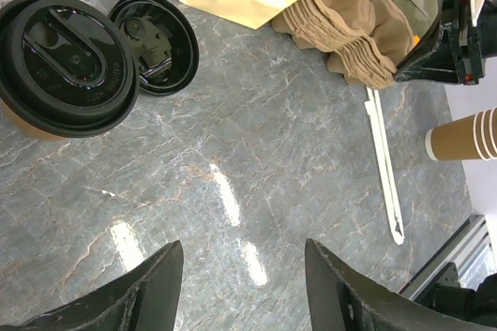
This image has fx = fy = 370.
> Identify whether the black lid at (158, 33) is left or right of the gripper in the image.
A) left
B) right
A) left
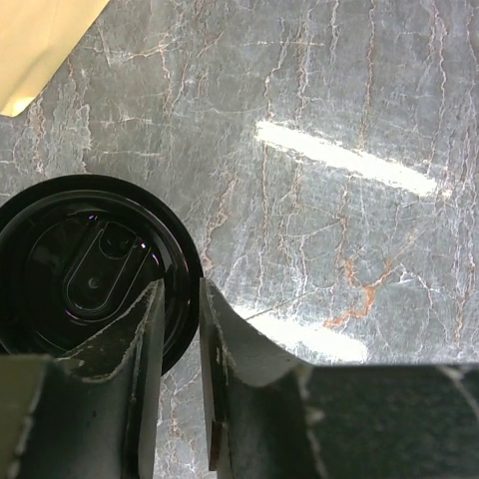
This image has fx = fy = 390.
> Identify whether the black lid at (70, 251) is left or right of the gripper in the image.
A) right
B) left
B) left
